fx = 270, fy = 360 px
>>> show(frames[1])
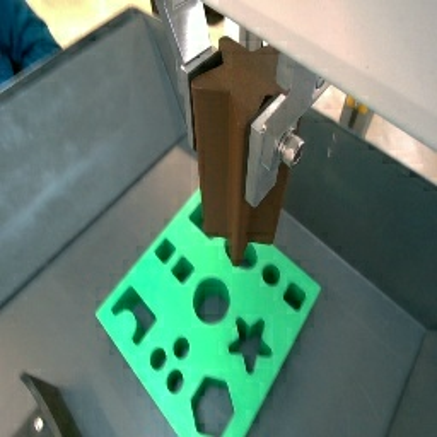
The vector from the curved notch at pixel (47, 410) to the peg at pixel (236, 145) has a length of 35 cm.
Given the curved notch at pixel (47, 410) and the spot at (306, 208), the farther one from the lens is the spot at (306, 208).
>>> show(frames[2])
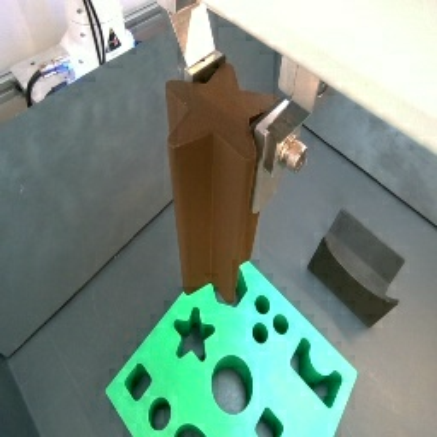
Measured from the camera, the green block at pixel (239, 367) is 37 cm away.
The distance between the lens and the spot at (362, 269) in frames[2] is 47 cm.
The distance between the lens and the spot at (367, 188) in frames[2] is 56 cm.
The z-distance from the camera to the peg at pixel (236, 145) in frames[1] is 12 cm.
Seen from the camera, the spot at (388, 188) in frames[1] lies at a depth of 33 cm.
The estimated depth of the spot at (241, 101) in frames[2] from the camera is 13 cm.
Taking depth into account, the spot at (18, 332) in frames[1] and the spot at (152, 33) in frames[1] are 48 cm apart.
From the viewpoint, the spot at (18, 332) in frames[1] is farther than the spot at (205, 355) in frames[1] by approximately 8 cm.
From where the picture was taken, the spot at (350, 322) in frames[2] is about 43 cm away.
